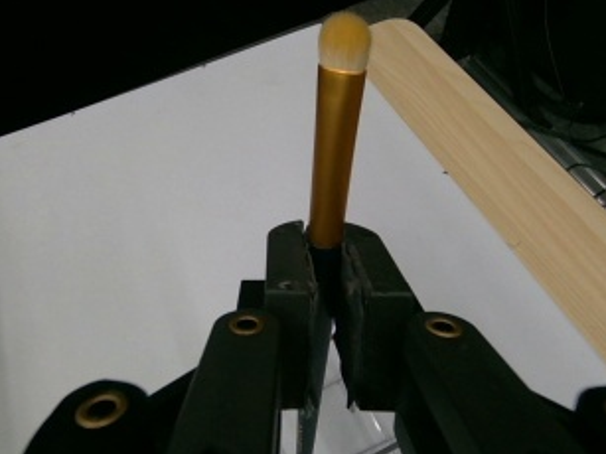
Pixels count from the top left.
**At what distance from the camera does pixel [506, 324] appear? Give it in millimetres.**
Roughly 276 mm.

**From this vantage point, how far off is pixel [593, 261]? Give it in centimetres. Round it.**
Around 32 cm.

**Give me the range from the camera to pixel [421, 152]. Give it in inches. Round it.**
Pixel [421, 152] sits about 13 in away.

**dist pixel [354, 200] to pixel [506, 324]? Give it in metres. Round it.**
0.13 m or so.

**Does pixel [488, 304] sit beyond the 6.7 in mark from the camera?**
Yep.

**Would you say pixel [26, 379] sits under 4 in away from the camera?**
Nope.

